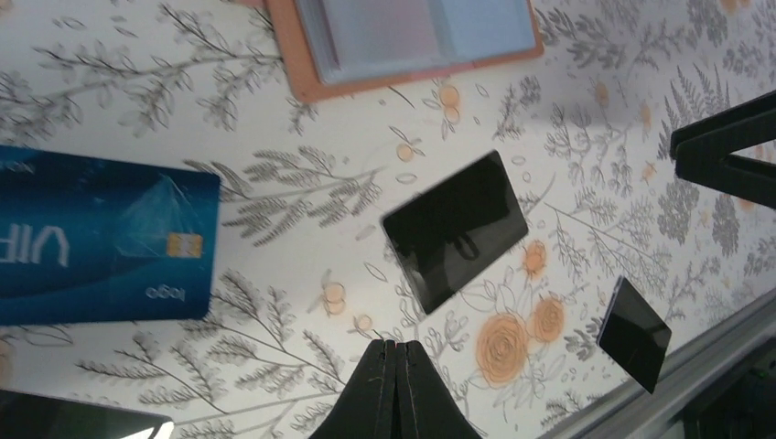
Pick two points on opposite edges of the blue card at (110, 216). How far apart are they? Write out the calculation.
Actual size ≈ 5.3 cm
Edges: (110, 160), (110, 320)
Apparent size = 320 - 160 = 160 px
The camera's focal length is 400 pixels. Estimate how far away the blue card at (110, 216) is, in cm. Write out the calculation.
Depth = focal length * actual size / apparent size = 400 * 5.3 / 160 = 13.2 cm
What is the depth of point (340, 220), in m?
0.173
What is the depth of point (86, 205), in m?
0.127
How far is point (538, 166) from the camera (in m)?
0.239
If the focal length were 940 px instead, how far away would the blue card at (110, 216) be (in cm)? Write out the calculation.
Depth = focal length * actual size / apparent size = 940 * 5.3 / 160 = 31.1 cm
